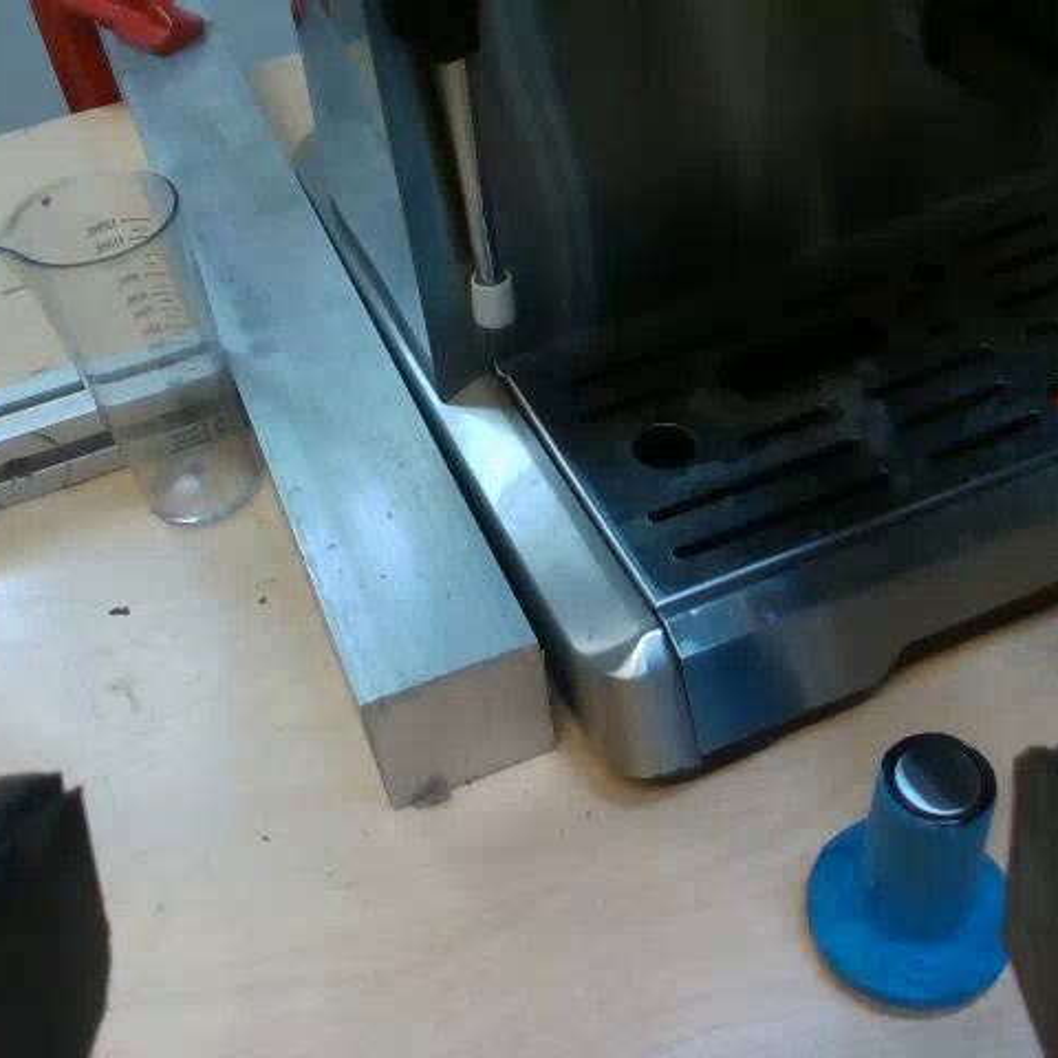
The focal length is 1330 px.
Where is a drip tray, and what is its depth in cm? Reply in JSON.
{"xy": [765, 629], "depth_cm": 34.9}
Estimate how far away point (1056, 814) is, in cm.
10.9
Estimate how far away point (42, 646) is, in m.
0.445
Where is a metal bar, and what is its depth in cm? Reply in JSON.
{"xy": [347, 508], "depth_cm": 39.7}
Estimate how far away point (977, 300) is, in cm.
42.1
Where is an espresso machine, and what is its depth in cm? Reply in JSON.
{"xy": [785, 133], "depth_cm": 40.6}
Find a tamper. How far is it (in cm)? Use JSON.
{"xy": [909, 882], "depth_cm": 30.7}
